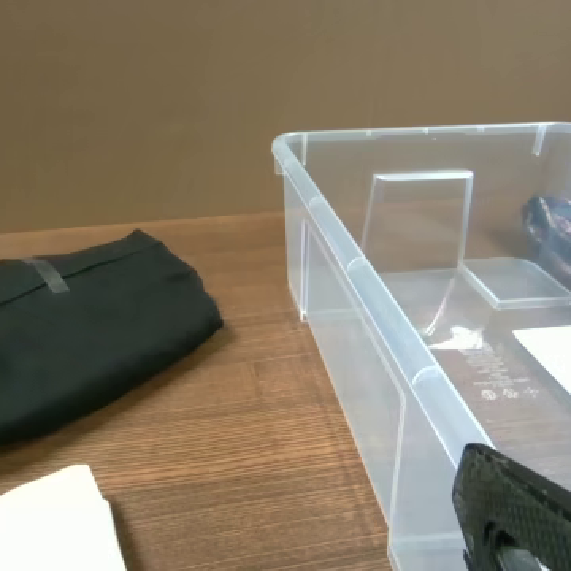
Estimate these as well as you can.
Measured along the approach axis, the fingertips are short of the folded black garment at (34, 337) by 23.6 centimeters.
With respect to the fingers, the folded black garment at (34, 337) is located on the left.
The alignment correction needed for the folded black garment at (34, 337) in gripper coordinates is 12.4 centimeters to the left and 11.7 centimeters down.
